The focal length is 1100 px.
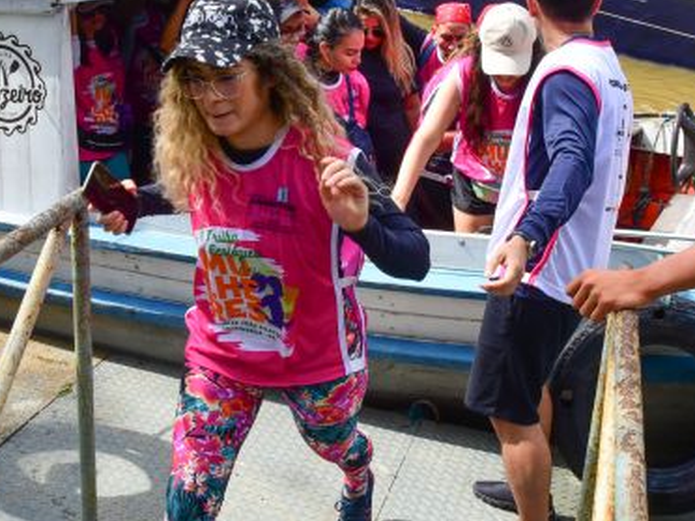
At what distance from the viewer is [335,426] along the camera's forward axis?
3083 millimetres

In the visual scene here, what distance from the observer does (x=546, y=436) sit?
3570 millimetres

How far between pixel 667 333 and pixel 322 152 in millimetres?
1965

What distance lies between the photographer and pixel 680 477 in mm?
4004

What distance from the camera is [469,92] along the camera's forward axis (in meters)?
4.18

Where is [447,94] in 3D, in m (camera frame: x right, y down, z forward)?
(0.38, -0.63, 4.15)

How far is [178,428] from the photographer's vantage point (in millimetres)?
2924

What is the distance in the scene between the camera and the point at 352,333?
2.97m

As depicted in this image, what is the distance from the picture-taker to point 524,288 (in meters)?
3.29

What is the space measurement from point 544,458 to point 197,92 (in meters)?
1.62

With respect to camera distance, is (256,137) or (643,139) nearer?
(256,137)

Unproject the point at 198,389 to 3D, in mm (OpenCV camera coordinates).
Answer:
(-391, 338, 2895)

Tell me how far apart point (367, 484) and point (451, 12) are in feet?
8.37

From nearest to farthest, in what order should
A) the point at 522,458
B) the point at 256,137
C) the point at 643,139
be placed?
the point at 256,137 → the point at 522,458 → the point at 643,139

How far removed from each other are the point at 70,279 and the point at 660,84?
8119 mm

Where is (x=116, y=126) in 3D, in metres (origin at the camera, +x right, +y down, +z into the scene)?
(-1.17, -0.68, 5.54)

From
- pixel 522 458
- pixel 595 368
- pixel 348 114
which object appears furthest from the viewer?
pixel 348 114

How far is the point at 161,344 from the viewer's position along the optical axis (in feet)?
17.1

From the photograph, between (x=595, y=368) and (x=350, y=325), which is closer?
(x=350, y=325)

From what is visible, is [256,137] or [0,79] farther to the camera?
[0,79]

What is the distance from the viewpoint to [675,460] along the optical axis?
4.64m

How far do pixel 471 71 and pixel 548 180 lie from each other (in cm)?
125

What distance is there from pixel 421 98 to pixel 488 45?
67.9 inches
